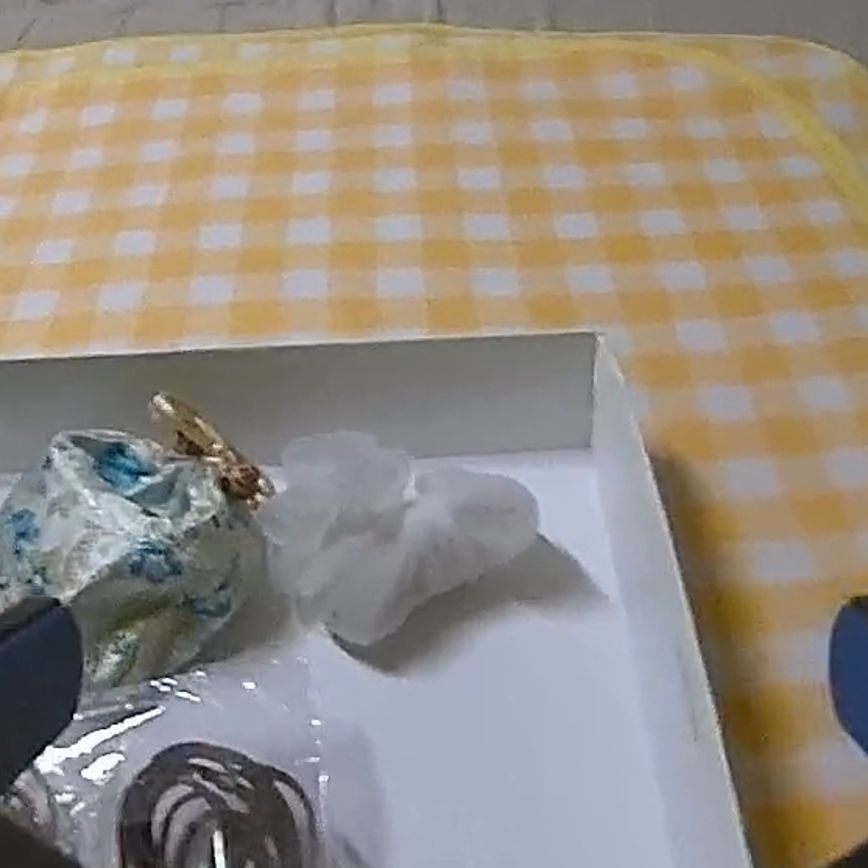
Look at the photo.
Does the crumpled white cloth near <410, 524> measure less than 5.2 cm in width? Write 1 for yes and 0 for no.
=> 0
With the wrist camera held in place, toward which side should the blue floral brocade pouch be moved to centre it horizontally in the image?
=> right
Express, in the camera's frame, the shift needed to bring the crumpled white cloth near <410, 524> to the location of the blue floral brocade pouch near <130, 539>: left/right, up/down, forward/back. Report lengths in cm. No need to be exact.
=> 8 to the left / 0 down / 2 back
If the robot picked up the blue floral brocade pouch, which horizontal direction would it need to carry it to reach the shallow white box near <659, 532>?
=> right
